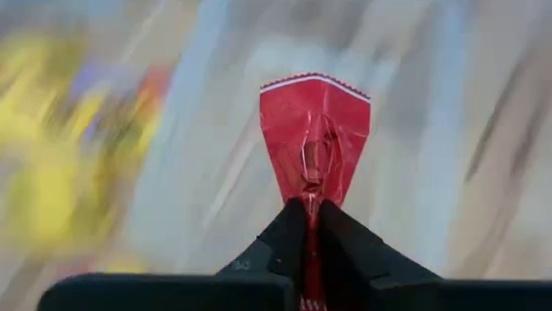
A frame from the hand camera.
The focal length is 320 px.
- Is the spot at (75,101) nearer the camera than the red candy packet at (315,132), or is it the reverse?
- the red candy packet at (315,132)
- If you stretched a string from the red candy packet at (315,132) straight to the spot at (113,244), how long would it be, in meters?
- roughly 0.215 meters
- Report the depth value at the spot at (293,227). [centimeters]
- roughly 8.3 centimeters
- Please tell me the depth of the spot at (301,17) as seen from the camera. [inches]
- roughly 12.8 inches
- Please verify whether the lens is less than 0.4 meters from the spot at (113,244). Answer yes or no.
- yes
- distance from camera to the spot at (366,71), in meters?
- roughly 0.305 meters
